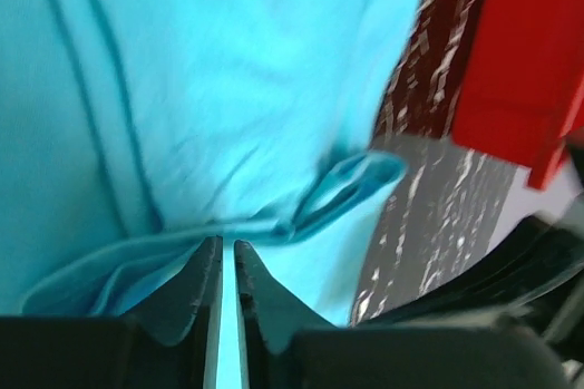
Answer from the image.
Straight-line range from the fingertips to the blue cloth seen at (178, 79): 5.9 cm.
